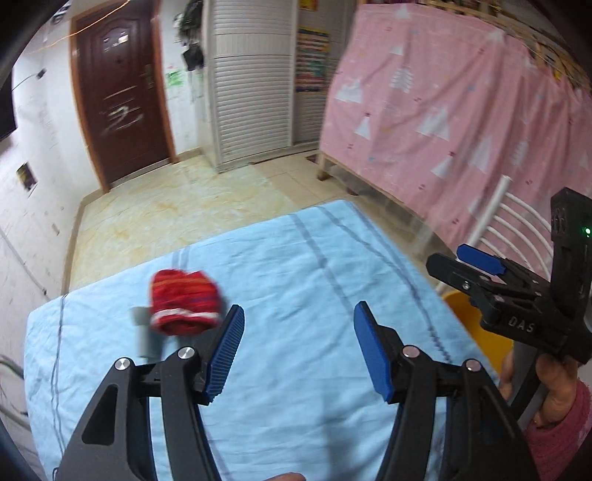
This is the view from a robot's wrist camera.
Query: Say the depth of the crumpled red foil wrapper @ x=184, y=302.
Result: 0.190 m
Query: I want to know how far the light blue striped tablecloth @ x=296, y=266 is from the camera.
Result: 0.254 m
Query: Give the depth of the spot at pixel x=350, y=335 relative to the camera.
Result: 0.203 m
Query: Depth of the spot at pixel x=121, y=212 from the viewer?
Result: 1.470 m
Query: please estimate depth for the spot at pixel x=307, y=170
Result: 1.929 m
